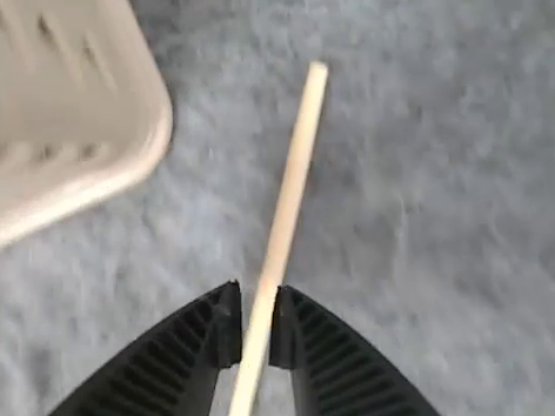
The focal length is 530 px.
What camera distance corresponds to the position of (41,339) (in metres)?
0.150

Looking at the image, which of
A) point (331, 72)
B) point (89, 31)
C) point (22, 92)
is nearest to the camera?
point (22, 92)

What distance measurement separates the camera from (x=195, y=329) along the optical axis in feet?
0.378

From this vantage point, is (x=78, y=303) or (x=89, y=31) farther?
(x=78, y=303)

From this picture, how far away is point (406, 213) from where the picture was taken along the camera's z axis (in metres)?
0.136

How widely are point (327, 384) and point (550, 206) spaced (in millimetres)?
76

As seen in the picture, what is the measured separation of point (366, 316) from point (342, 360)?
38 millimetres

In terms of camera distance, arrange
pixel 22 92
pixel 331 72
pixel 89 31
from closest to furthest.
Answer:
pixel 22 92 < pixel 89 31 < pixel 331 72

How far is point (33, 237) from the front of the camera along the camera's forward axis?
148 millimetres

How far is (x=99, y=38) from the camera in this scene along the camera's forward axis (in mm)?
119

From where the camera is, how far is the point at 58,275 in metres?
0.148

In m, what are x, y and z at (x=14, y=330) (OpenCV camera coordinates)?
(-0.074, 0.035, 0.150)

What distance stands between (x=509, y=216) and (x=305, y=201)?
0.169ft

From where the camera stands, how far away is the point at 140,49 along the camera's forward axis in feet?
0.450

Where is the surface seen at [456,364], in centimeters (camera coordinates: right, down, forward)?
(4.6, 4.1, 13.7)

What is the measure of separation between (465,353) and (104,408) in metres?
0.091

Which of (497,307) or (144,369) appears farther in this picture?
(497,307)

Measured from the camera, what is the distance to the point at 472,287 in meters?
0.135

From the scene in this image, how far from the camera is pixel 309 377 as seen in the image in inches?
3.90

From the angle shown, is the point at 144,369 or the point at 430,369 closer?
the point at 144,369

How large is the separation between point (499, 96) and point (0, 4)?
0.109m

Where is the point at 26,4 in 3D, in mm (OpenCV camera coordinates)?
(-42, -34, 91)

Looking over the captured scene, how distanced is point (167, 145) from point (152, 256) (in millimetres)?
31
